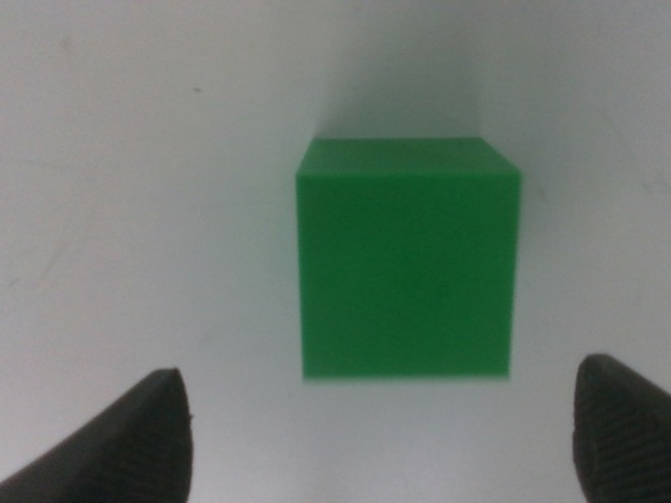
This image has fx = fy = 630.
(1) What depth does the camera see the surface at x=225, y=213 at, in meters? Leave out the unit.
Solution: 0.184
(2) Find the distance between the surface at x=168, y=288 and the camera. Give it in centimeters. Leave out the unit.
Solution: 19.1
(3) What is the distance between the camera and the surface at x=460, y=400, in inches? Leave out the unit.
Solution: 7.8
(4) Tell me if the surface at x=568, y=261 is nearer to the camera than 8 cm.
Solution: nope
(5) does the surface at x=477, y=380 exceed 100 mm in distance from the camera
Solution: yep
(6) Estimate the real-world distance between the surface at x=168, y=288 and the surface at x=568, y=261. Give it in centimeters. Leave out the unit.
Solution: 11.8
